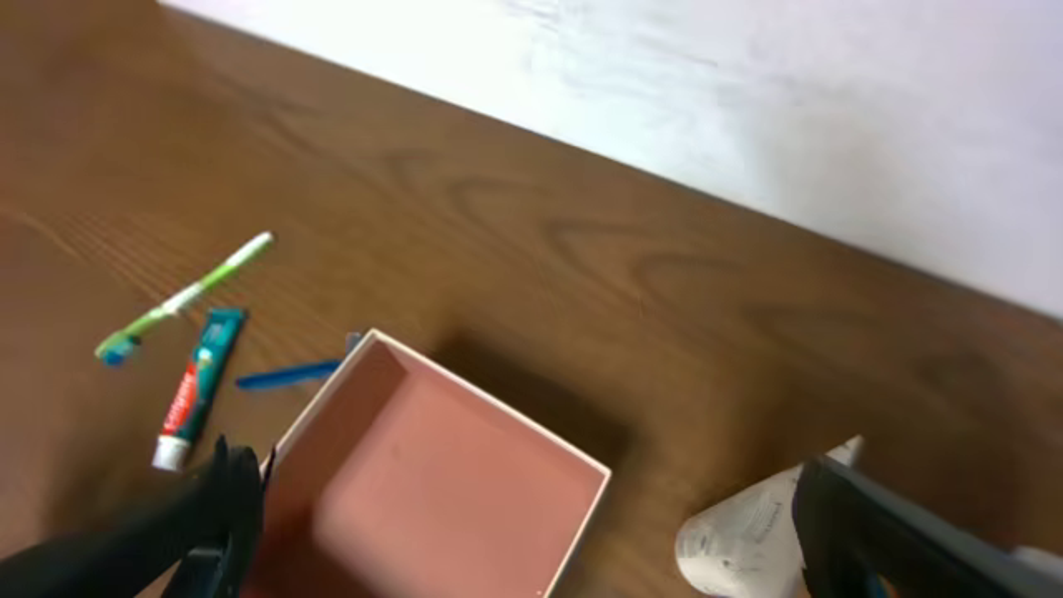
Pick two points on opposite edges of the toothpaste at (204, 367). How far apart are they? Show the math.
True size ≈ 14.4 cm
Edge pixels: (166, 469), (227, 309)
Size in pixels = √((227 - 166)² + (469 - 309)²) = 171 px
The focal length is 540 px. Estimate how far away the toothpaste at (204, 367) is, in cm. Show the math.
Distance = focal length × true size / size in pixels = 540 × 14.4 / 171 = 45.5 cm
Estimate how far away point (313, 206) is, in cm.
55.7
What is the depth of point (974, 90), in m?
0.322
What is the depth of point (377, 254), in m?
0.521
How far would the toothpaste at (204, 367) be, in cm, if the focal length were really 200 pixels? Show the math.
Distance = focal length × true size / size in pixels = 200 × 14.4 / 171 = 16.8 cm
